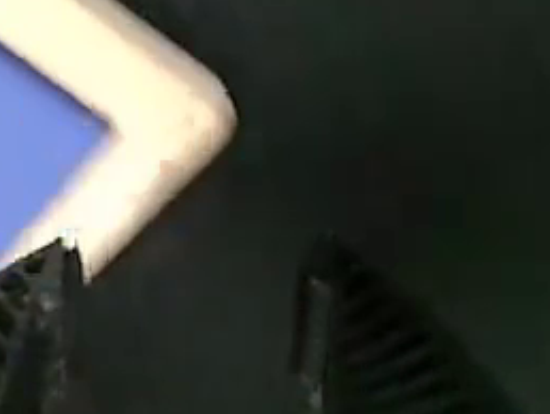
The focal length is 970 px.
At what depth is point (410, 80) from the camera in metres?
0.137

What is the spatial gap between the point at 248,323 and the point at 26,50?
0.058 meters

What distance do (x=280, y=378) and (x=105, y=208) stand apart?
0.147 ft

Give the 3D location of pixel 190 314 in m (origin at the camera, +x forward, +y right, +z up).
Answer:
(0.156, -0.013, -0.017)

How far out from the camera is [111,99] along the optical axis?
130 mm

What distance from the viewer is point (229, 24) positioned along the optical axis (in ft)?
0.429

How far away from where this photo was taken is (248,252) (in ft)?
0.493

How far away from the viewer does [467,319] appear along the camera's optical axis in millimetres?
160

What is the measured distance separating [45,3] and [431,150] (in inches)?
2.32

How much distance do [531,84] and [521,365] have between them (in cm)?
5.0

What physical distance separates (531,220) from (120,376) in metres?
0.069

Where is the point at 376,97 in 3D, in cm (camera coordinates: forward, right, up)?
(13.8, 1.4, 1.5)

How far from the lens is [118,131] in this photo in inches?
5.26

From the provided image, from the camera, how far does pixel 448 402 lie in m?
0.105

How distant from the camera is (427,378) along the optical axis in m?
0.108

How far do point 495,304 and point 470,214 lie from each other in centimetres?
1.7

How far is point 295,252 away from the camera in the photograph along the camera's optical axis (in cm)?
15.1

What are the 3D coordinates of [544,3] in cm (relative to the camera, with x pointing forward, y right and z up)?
(13.3, 3.5, 2.7)
